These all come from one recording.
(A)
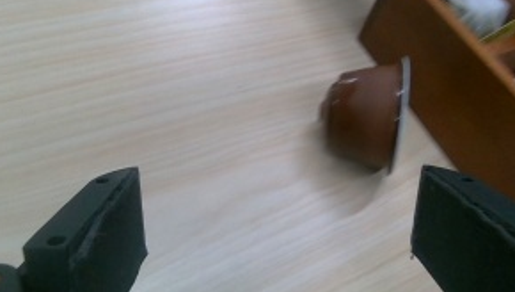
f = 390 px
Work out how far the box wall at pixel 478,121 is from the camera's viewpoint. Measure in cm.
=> 18.4
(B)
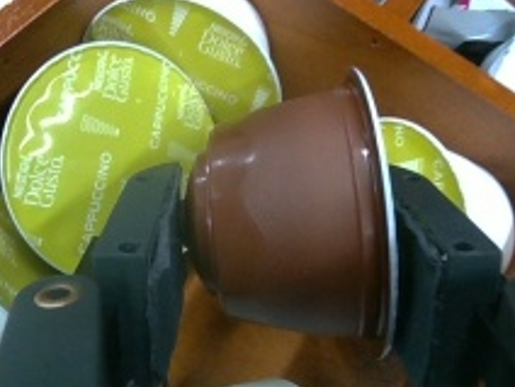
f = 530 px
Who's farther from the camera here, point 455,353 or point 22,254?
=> point 22,254
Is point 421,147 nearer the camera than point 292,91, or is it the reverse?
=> point 421,147
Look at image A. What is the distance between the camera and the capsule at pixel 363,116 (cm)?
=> 17.3
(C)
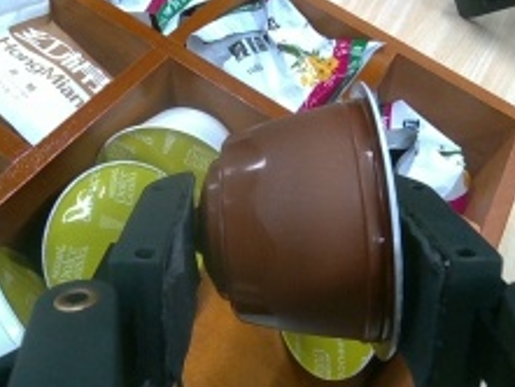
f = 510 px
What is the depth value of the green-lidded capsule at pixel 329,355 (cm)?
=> 16.1
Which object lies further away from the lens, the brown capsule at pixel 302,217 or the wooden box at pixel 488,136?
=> wooden box
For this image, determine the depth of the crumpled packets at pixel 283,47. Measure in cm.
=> 20.2
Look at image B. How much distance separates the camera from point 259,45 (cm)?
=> 12.3
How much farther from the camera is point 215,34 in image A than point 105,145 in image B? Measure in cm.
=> 11.2
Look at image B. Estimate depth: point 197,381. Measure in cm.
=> 13.5
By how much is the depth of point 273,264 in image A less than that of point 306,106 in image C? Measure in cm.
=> 3.4
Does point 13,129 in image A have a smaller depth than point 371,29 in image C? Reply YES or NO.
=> YES
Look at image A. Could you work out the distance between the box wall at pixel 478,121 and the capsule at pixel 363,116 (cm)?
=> 5.7
